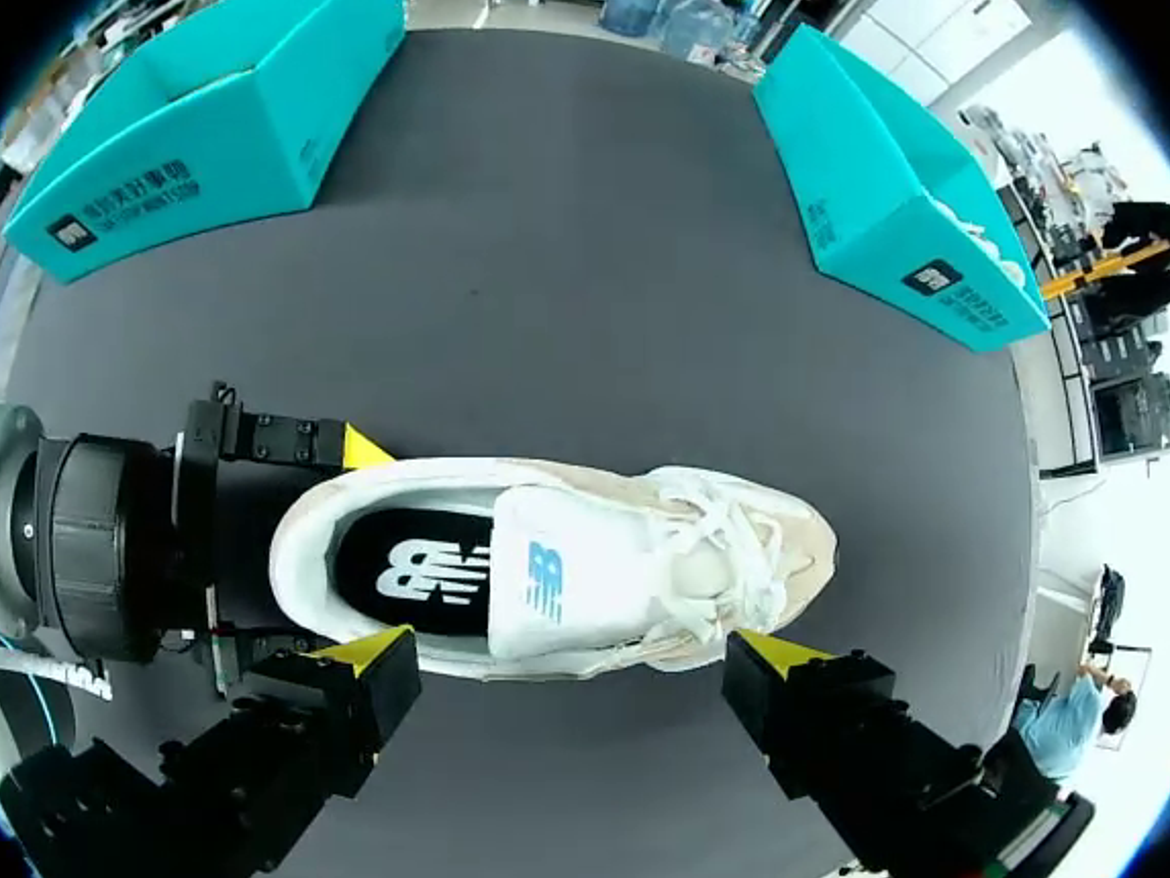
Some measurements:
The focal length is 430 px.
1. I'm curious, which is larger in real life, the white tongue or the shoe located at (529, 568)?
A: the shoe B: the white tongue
A: the shoe
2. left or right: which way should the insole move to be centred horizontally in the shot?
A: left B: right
B: right
